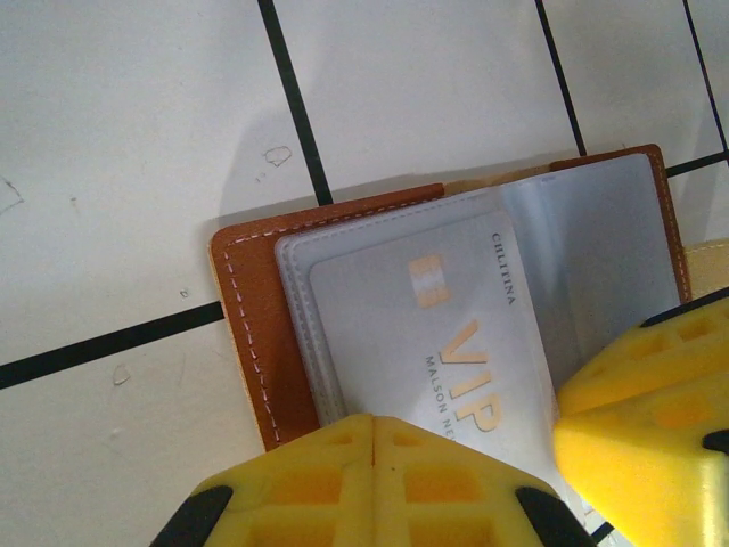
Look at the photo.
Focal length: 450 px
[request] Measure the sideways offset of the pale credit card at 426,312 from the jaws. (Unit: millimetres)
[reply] Around 13 mm to the right.
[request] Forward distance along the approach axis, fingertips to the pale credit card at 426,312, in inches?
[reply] That'd be 0.7 in.
